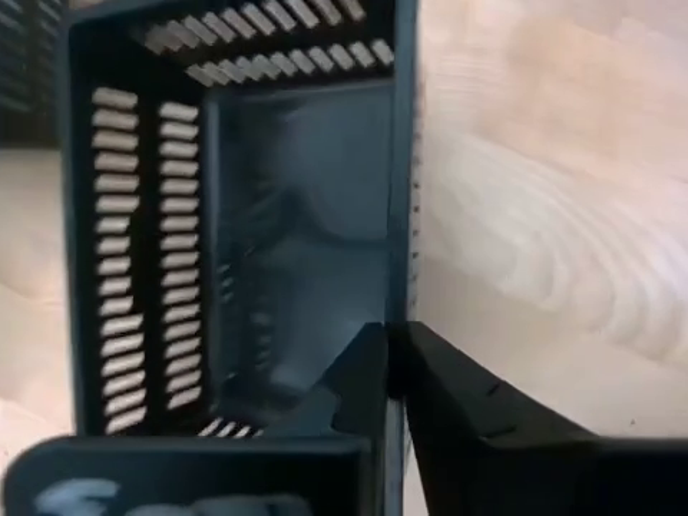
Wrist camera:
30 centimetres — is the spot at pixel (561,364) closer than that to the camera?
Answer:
yes
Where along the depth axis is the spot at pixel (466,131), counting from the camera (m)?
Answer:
roughly 0.165 metres
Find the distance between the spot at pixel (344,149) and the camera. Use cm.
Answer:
roughly 16.0 centimetres
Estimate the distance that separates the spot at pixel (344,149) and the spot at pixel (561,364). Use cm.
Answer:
roughly 10.7 centimetres
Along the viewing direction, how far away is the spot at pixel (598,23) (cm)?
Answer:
roughly 15.6 centimetres
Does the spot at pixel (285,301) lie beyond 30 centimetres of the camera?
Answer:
no
